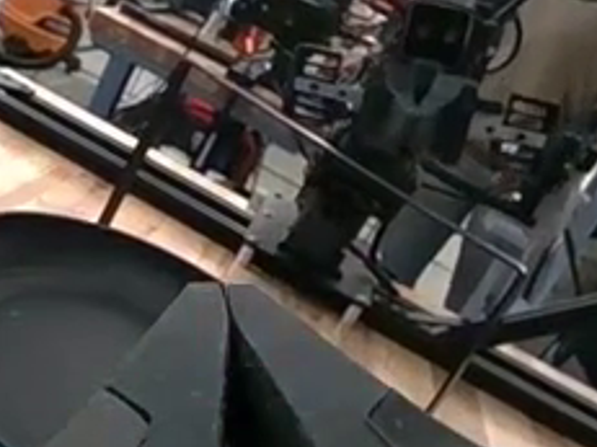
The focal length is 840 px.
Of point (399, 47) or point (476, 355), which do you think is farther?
point (476, 355)

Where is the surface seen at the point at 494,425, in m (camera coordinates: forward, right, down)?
(0.713, 0.152, 0.160)

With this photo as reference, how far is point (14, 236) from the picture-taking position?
1.244 ft

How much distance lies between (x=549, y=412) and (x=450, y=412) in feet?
0.415

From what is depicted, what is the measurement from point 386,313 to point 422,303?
0.056 m

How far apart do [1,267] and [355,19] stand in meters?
1.573

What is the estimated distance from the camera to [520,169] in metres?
0.639

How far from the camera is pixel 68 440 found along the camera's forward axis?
64 mm

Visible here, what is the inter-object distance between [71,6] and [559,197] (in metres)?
3.015

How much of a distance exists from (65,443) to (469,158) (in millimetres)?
606

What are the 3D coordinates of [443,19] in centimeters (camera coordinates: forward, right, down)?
(60.4, 9.9, -14.4)

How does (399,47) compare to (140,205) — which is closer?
(399,47)

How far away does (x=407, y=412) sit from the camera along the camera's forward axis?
7.3 cm

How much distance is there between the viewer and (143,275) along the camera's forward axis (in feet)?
1.371

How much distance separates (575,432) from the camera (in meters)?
0.769

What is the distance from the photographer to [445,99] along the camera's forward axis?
57.2cm

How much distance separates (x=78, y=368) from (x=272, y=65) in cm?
150.5

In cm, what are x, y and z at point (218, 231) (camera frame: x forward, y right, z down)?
(76.3, -7.5, 0.7)

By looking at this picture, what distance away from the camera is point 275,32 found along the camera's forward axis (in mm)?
1762

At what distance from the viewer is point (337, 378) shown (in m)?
0.078
